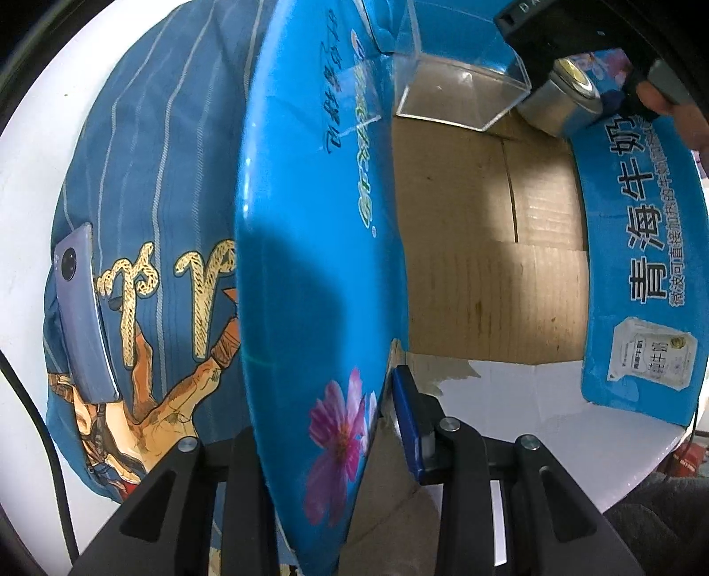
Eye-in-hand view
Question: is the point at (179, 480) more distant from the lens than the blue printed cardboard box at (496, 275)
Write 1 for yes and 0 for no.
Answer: 0

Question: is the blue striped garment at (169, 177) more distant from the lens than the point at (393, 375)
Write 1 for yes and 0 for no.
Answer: 1

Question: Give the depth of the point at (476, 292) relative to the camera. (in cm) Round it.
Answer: 15 centimetres

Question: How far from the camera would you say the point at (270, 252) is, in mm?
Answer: 45 millimetres

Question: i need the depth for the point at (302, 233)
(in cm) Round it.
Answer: 5 centimetres

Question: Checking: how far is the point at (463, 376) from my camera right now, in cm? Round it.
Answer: 14 centimetres

